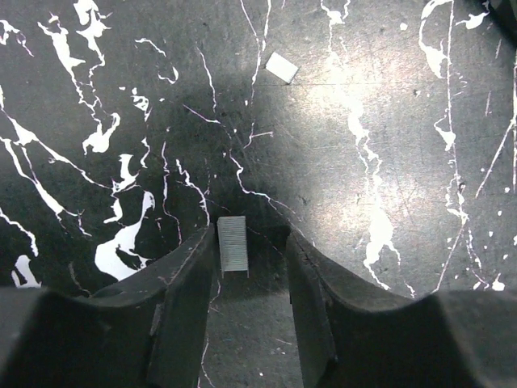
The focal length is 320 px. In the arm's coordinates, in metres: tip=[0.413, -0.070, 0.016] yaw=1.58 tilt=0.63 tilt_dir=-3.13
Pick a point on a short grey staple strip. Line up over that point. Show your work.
Short grey staple strip: pixel (233, 244)
Where the gripper would land: (248, 235)
Error right in the picture ≈ -0.007 m
Error up in the picture ≈ -0.005 m
Picture right, in the arm's axes = (cos(yaw), sin(yaw)) = (cos(1.58), sin(1.58)) = (-0.009, 1.000)
Picture up, in the arm's axes = (-sin(yaw), cos(yaw)) = (-1.000, -0.009)
Move = error right × picture right + error up × picture up = -0.007 × (-0.009, 1.000) + (-0.005) × (-1.000, -0.009) = (0.005, -0.007) m
Goal = tip + move = (0.413, -0.070) + (0.005, -0.007) = (0.418, -0.077) m
Distance to move = √(0.005² + (-0.007)²) = 0.009 m
Lined up before moving (within 0.02 m)? 0.009 < 0.02, so yes
